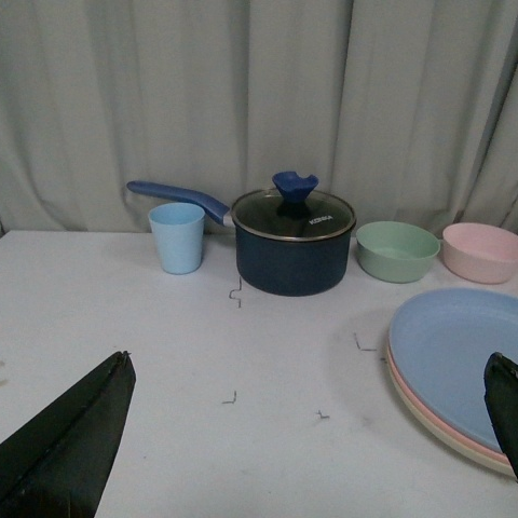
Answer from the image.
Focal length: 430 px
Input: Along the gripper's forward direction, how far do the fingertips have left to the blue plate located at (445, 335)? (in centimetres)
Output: 30.4 cm
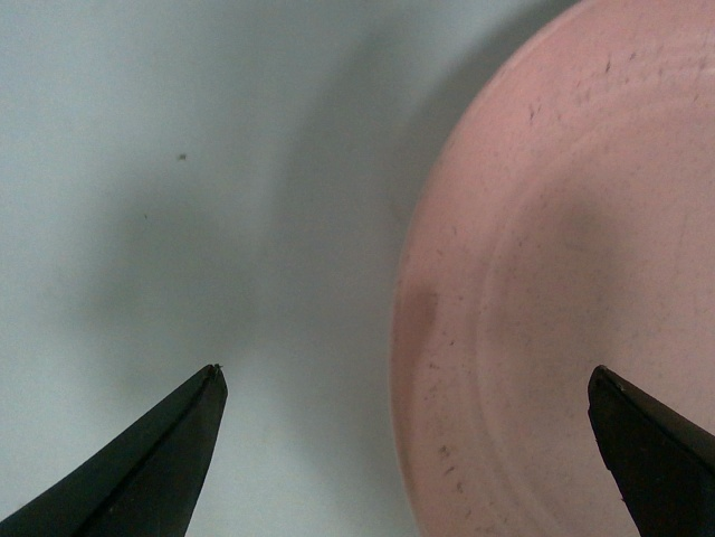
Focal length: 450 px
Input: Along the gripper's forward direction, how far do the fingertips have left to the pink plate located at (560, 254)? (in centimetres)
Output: 5.1 cm
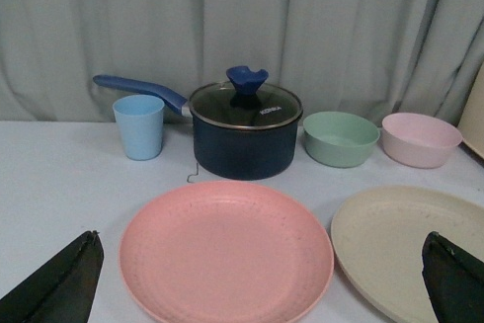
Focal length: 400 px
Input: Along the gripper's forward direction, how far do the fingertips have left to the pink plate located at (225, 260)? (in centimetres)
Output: 24.6 cm
